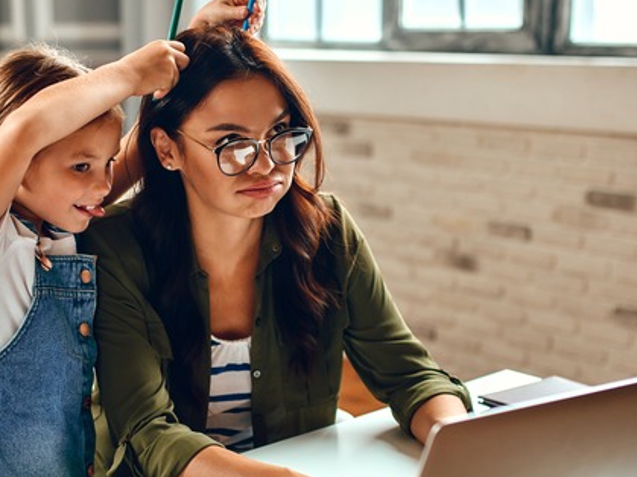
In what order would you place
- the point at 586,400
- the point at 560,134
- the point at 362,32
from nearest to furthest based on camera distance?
1. the point at 586,400
2. the point at 560,134
3. the point at 362,32

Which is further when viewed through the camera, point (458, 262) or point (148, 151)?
point (458, 262)

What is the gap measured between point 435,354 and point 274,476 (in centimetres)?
265

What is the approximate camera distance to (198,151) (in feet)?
5.11

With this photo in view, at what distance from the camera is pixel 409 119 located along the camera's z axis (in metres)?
3.80

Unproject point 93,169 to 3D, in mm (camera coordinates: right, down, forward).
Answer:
(-299, -92, 1446)

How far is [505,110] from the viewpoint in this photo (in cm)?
349

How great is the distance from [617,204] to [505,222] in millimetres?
413

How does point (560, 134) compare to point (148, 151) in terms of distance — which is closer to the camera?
point (148, 151)

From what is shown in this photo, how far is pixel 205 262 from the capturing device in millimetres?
1660

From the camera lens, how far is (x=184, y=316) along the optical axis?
160 centimetres

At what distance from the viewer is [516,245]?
11.7 ft

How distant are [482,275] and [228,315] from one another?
2.14m

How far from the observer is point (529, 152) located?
348 centimetres

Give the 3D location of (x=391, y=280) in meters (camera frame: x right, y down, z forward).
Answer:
(0.26, 0.15, 3.99)

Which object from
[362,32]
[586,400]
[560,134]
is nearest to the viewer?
[586,400]

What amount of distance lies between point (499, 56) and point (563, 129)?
16.5 inches

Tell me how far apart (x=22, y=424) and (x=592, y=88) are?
7.55ft

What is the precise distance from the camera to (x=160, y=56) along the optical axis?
1.45 metres

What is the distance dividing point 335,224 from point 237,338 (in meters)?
0.23

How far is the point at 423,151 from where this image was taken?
12.4 feet

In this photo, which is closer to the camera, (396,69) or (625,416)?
(625,416)

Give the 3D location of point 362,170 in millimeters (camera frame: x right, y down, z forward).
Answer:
(159, -245, 4005)
